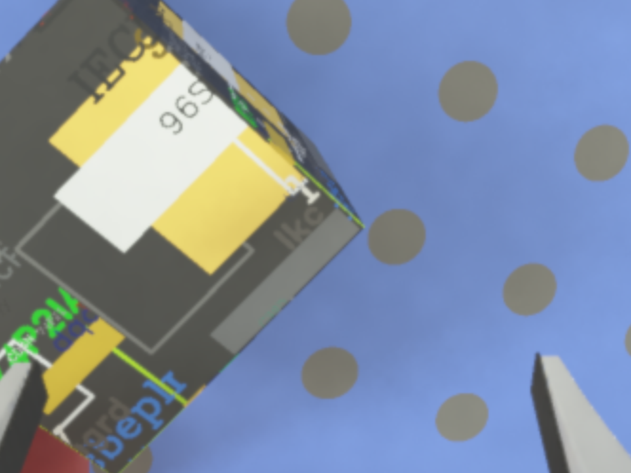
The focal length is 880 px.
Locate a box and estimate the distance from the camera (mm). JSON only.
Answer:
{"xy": [99, 219], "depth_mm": 148}

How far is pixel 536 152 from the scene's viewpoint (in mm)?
226

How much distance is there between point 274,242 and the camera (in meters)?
0.154

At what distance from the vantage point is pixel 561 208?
0.232 metres

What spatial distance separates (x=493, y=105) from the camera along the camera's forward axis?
21.9cm

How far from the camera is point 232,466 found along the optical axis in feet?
0.799

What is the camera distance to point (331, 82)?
21.1 centimetres

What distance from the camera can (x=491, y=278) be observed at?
0.236 metres

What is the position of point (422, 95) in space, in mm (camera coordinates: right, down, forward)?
(27, -35, 216)

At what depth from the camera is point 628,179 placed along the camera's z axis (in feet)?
0.761

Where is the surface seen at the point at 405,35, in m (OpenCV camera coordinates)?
(0.022, -0.049, 0.210)
